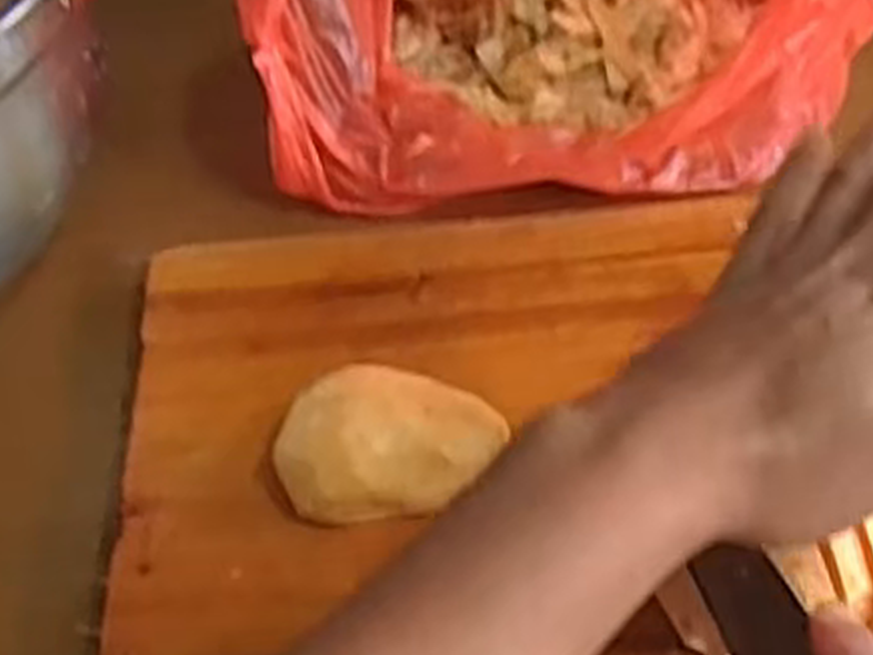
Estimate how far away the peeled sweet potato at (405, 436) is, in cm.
46.7
